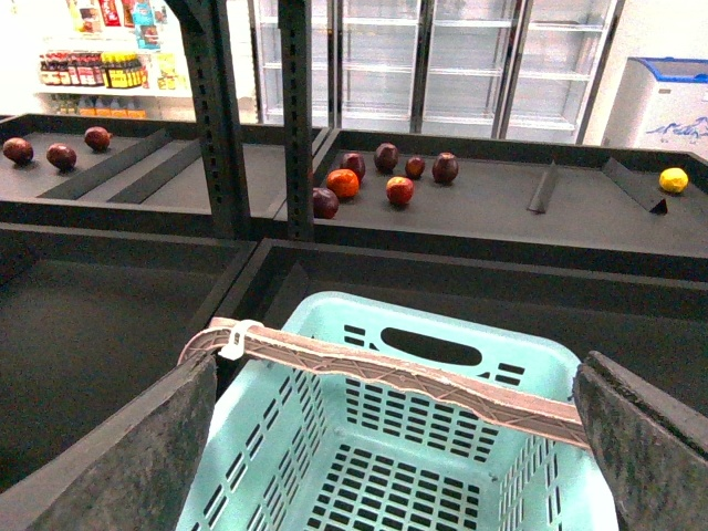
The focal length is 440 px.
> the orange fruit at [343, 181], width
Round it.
0.1 m.
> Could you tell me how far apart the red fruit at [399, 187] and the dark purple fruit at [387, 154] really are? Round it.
0.3 m.
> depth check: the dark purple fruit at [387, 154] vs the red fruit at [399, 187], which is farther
The dark purple fruit.
